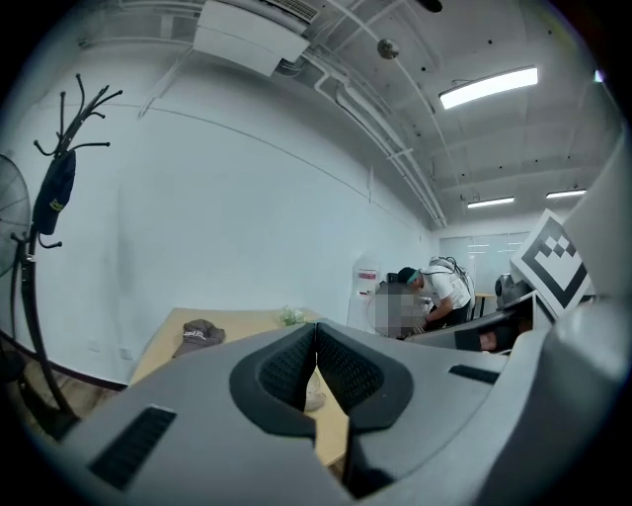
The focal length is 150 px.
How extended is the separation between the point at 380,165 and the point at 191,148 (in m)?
3.117

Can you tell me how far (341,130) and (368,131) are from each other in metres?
0.532

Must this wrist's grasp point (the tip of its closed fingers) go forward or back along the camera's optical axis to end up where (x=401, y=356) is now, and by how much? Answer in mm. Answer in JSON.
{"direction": "back", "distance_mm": 57}

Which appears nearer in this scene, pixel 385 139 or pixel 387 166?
pixel 385 139

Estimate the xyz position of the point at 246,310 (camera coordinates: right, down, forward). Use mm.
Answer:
(-550, 477, 1058)

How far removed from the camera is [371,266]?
70.52 inches

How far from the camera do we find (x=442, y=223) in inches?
171.95

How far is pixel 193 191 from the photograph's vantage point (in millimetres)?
894

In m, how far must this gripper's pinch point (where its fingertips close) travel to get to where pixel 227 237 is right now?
1.171

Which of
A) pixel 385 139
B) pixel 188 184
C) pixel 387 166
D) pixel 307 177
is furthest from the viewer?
pixel 387 166

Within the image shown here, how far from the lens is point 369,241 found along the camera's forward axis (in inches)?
87.24

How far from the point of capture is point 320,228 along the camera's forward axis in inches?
63.89

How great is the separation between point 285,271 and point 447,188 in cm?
552.8

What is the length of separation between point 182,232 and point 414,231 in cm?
452.7

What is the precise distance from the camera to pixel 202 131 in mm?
910

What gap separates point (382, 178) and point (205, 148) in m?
2.909

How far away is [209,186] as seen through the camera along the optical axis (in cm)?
97.3

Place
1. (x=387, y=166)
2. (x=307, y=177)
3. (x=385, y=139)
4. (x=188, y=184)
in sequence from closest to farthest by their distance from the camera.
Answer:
1. (x=188, y=184)
2. (x=307, y=177)
3. (x=385, y=139)
4. (x=387, y=166)

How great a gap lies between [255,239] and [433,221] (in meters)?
6.236

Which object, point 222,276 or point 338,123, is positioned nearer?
point 222,276

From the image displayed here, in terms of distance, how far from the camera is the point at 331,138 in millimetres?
1885

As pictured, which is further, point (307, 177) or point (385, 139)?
point (385, 139)

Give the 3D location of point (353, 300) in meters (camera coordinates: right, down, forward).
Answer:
(0.464, 0.658, 1.837)

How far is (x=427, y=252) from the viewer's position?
172.32 inches

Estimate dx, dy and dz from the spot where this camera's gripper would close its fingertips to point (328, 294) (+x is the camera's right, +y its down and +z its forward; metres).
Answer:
(0.121, 0.446, 1.536)

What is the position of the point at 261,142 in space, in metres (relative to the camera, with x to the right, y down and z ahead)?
(-0.552, -1.064, 1.250)

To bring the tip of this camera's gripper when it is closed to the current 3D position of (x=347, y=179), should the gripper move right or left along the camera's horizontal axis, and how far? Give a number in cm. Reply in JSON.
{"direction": "right", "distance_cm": 42.2}
